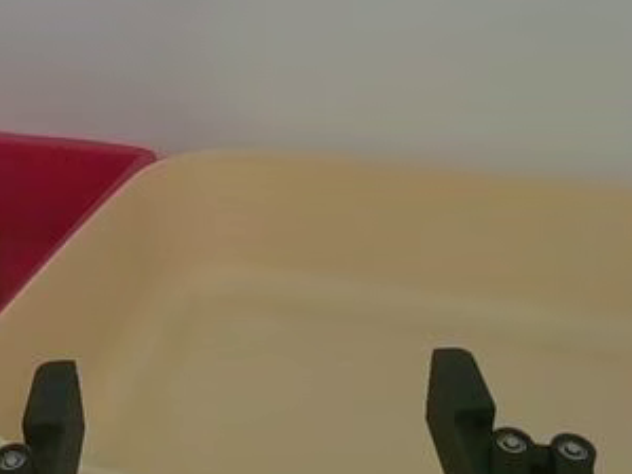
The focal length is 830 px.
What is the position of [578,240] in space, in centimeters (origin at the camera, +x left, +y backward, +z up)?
(-12.7, -42.3, -0.1)

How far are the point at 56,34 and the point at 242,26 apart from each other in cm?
11.0

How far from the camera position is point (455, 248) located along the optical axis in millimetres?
445

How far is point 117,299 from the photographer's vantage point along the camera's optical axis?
39.9 centimetres

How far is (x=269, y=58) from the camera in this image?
439 mm

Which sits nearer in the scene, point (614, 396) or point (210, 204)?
point (614, 396)

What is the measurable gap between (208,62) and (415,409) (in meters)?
0.21

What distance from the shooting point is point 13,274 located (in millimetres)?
462

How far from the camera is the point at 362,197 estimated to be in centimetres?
44.5

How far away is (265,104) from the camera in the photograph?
452 mm

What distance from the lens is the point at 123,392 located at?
38.8 cm

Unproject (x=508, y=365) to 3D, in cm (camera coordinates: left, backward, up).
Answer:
(-9.3, -42.3, -6.2)

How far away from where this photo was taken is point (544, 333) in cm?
44.2

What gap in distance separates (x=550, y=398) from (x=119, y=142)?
269 millimetres

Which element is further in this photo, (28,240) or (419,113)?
(28,240)

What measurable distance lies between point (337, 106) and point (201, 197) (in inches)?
3.49

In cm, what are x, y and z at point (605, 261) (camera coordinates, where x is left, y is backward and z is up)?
(-14.0, -42.4, -1.1)

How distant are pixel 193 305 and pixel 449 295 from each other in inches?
5.43

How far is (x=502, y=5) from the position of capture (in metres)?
0.41

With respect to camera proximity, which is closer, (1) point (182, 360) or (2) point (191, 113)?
(1) point (182, 360)
